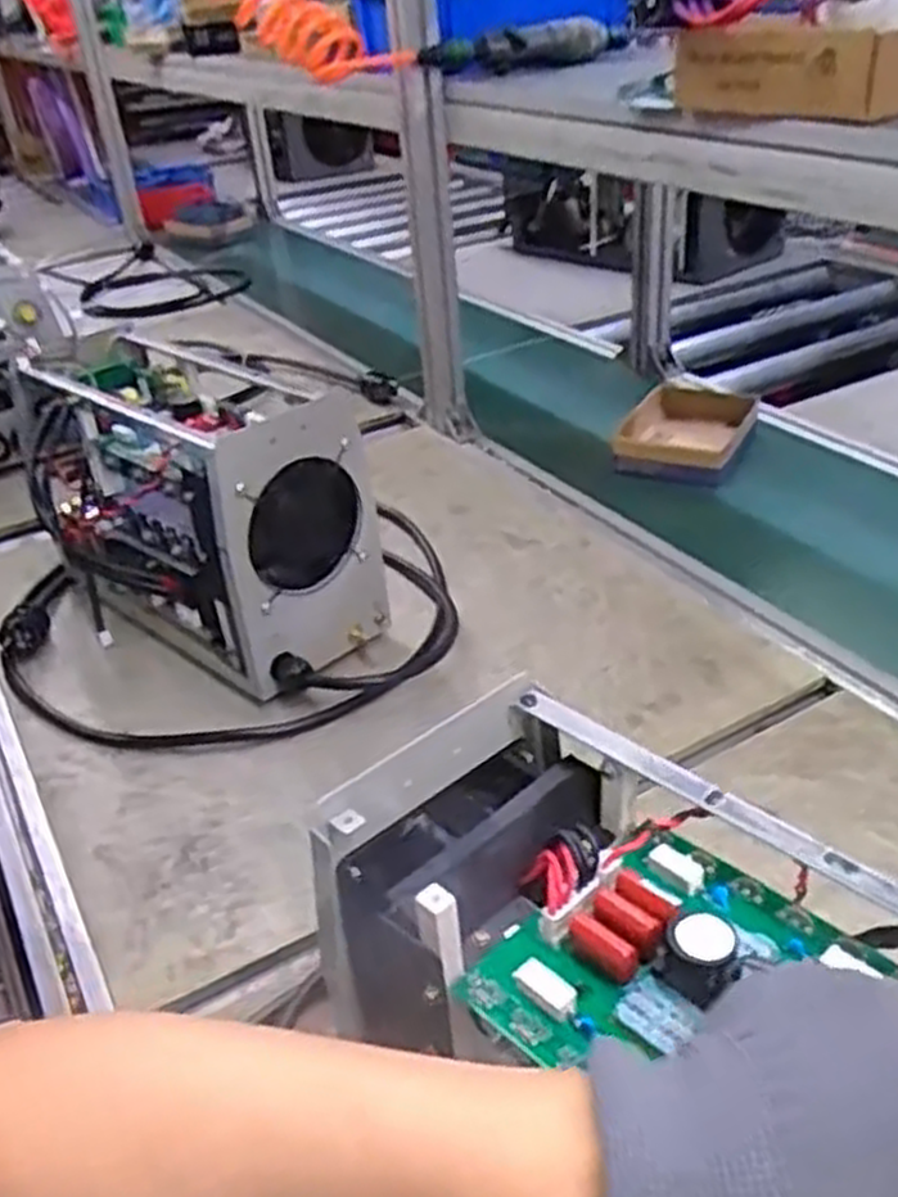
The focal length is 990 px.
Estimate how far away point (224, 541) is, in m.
0.839
